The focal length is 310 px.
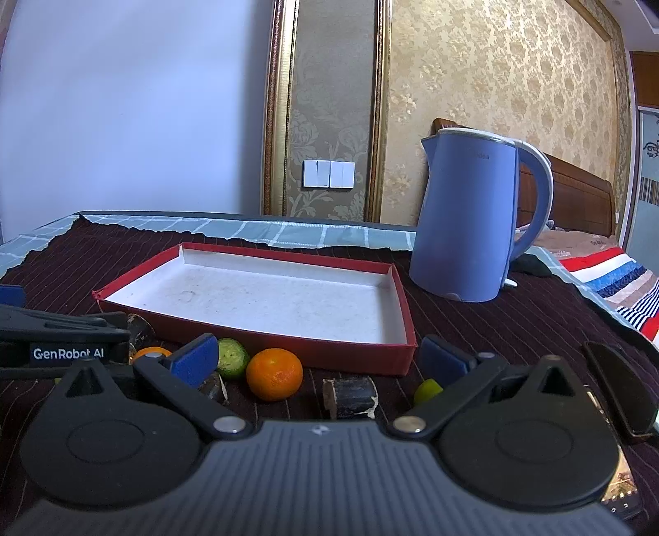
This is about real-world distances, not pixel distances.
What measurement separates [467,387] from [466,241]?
34.6 centimetres

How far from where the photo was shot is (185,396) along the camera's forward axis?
0.066m

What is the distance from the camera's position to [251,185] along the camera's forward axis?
1035mm

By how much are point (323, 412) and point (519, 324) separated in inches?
10.92

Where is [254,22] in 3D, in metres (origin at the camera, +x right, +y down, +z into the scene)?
(-0.234, -0.842, 0.818)

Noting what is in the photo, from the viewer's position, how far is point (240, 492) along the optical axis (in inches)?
1.49

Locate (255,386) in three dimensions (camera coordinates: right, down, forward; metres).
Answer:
(-0.048, 0.092, 0.210)

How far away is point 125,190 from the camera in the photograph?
36.93 inches

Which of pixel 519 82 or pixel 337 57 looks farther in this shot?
pixel 519 82

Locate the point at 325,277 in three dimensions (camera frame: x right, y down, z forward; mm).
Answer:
(6, 21, 418)

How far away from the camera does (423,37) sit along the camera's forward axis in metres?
0.920

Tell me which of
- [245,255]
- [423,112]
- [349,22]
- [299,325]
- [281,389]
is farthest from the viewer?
[423,112]

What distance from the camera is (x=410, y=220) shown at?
3.846 feet

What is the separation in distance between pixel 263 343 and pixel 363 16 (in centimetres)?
110.5

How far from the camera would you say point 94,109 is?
2.623 feet

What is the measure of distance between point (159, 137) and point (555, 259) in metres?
1.244

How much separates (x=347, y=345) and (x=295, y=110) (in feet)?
2.843

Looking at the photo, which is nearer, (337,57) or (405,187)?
(337,57)

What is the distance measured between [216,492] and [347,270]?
0.381 m

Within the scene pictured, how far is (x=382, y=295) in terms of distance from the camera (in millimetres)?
393

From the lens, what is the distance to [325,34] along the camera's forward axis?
82.4 cm

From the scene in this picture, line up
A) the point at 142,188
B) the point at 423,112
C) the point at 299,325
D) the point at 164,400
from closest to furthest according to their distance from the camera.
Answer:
the point at 164,400 → the point at 299,325 → the point at 142,188 → the point at 423,112

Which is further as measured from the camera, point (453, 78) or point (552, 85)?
point (552, 85)
